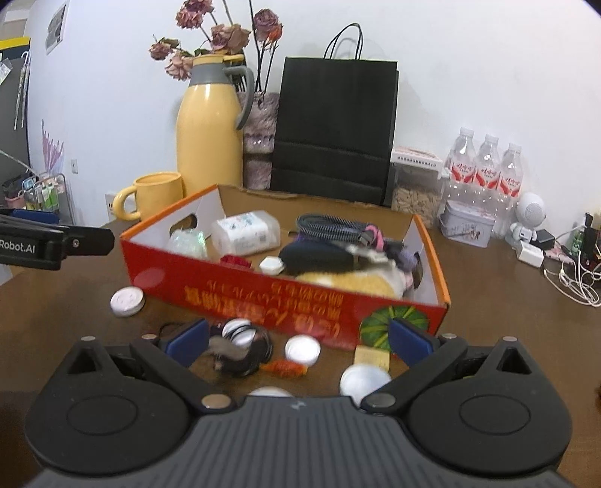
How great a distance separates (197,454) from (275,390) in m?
0.18

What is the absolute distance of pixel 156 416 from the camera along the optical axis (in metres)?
0.04

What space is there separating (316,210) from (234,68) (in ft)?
1.03

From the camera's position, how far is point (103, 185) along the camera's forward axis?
1.10m

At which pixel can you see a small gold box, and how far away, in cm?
(372, 357), 22.5 cm

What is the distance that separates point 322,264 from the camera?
260mm

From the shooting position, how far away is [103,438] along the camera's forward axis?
0.114 ft

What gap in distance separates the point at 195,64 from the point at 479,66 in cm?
61.1

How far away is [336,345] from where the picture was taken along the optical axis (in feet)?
0.80

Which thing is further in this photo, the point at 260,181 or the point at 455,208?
the point at 260,181

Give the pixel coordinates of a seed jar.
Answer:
[415,184]

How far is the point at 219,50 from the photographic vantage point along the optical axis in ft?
1.48

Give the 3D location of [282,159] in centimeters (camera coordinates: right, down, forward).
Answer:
(-4.0, -20.6, 60.6)

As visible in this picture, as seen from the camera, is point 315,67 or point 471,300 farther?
point 315,67

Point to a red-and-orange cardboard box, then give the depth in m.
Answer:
[233, 282], 0.235 m

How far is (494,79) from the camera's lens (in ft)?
1.40

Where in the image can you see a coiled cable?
(334,227)

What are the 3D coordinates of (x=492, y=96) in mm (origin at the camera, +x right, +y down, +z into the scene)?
(435, -350, 450)

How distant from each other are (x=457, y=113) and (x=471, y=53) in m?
0.16

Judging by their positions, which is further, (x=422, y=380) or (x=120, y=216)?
(x=120, y=216)

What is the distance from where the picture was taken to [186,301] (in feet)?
0.88
